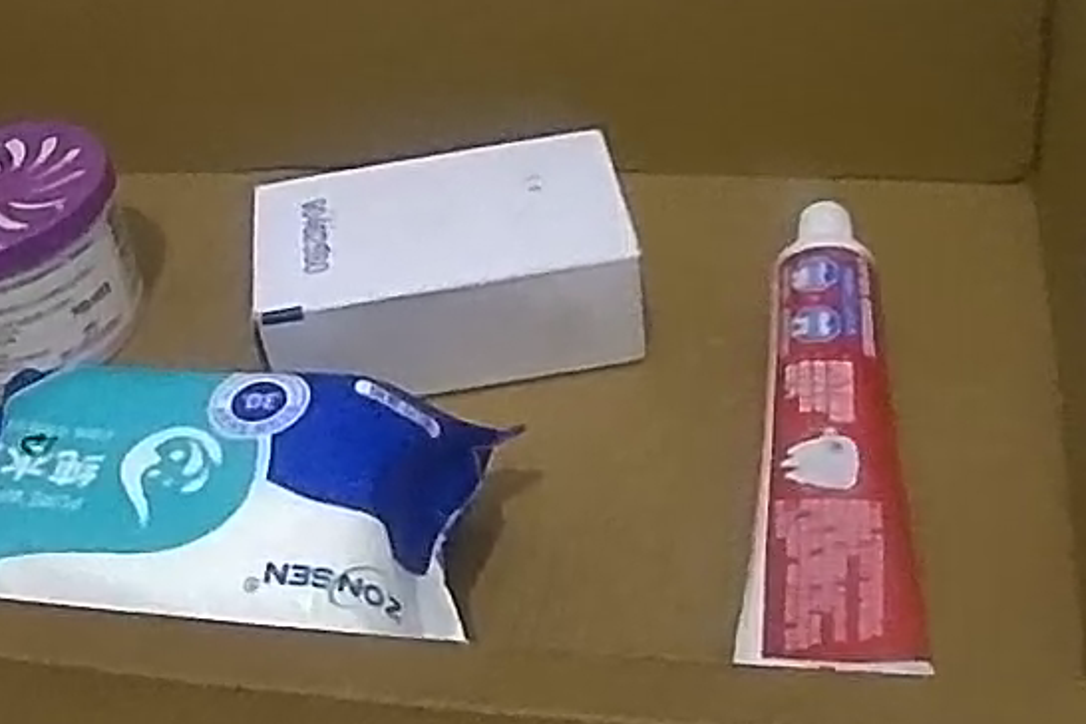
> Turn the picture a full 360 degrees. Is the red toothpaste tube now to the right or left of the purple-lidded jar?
right
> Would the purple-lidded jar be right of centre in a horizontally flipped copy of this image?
yes
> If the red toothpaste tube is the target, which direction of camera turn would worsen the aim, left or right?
left
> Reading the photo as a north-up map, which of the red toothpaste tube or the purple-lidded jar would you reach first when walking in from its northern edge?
the purple-lidded jar
